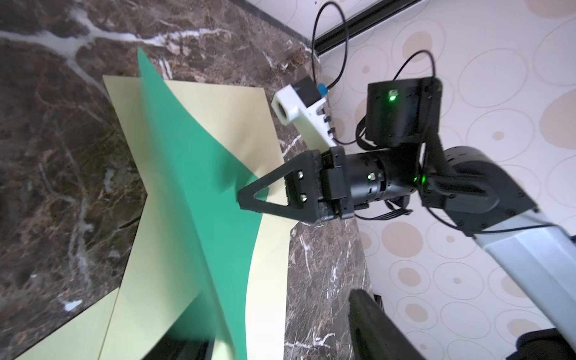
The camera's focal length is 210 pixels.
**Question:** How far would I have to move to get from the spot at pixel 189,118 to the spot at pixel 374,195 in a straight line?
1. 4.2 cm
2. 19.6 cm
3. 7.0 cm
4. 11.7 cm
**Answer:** 2. 19.6 cm

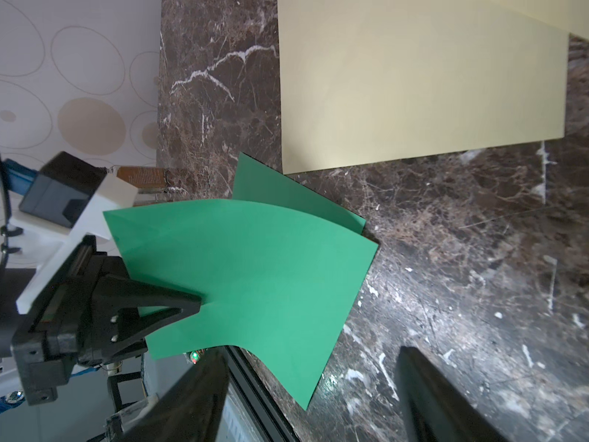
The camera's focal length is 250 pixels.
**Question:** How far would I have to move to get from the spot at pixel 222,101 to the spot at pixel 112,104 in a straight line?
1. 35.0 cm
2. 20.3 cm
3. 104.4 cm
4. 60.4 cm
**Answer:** 1. 35.0 cm

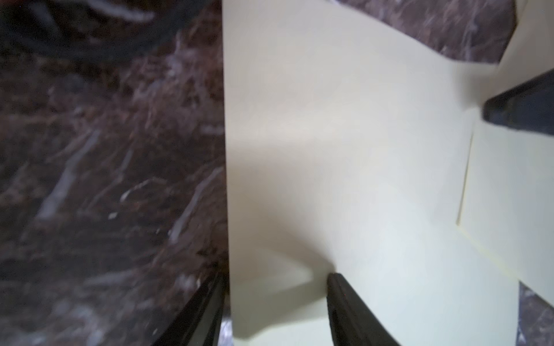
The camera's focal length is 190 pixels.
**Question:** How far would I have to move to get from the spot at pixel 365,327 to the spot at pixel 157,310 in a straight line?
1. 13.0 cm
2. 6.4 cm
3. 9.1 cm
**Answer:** 3. 9.1 cm

